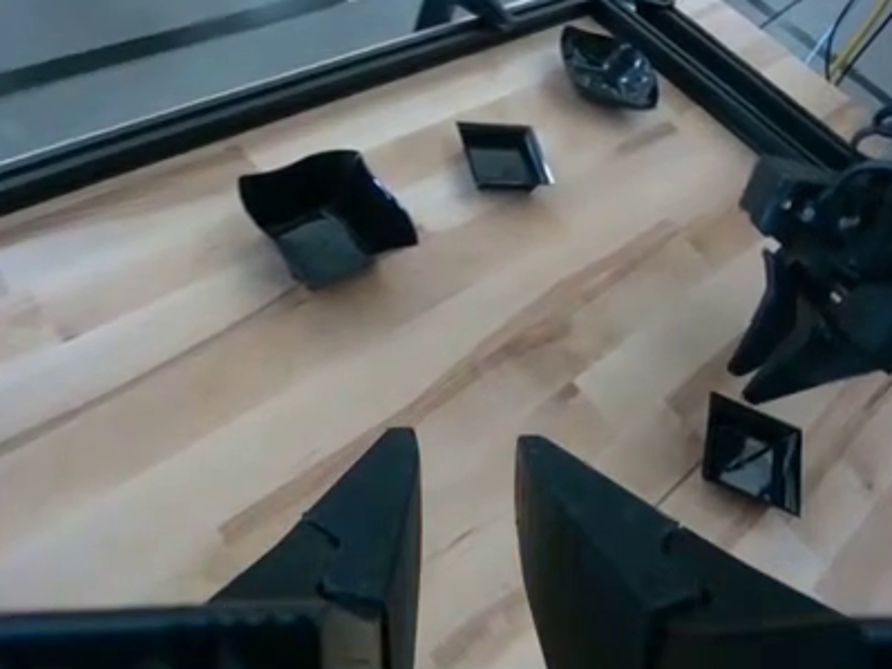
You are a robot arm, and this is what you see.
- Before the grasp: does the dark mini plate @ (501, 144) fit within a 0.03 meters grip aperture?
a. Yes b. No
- b.
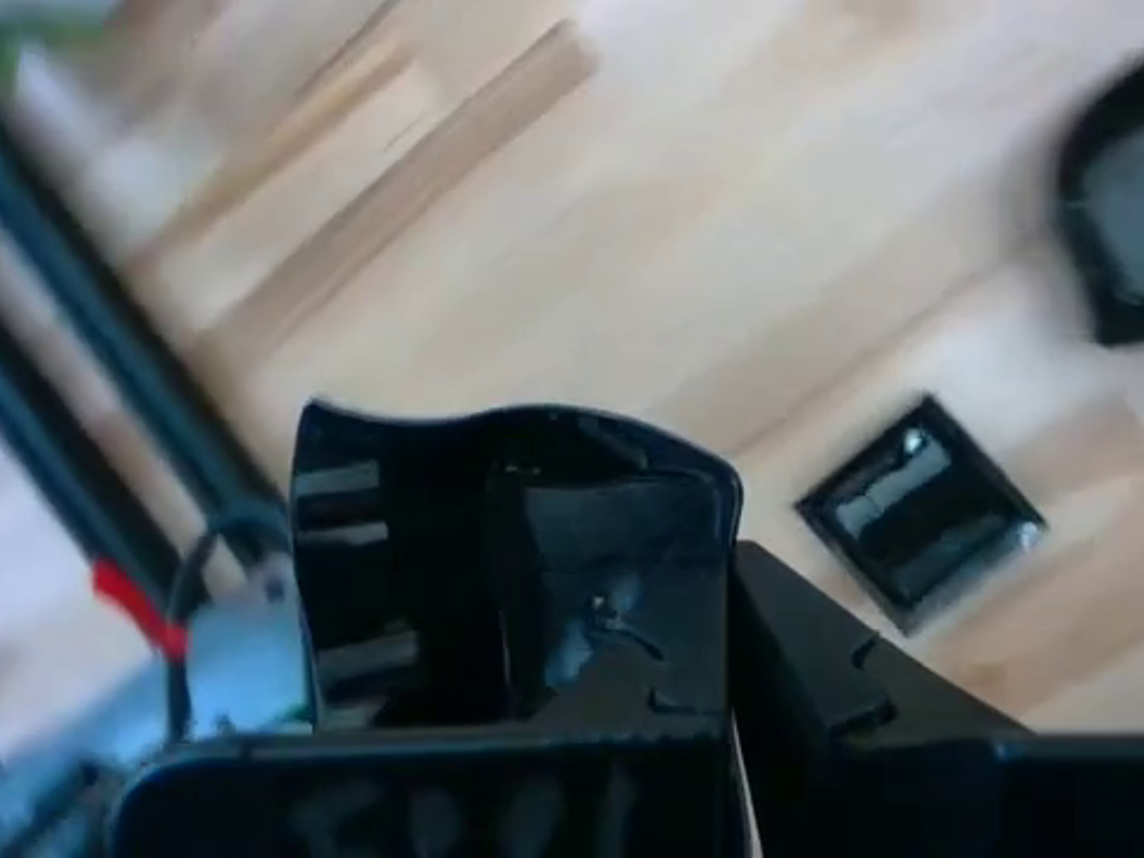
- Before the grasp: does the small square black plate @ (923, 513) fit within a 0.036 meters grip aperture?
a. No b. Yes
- a.
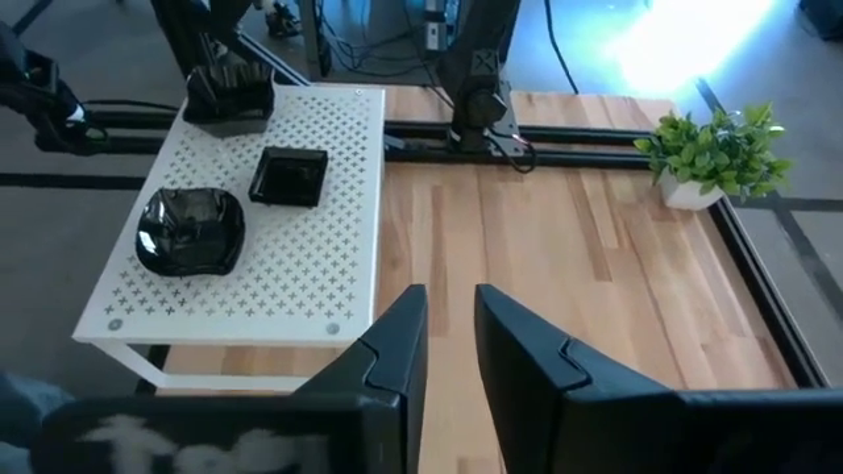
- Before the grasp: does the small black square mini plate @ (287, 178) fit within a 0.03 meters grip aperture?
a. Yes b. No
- b.
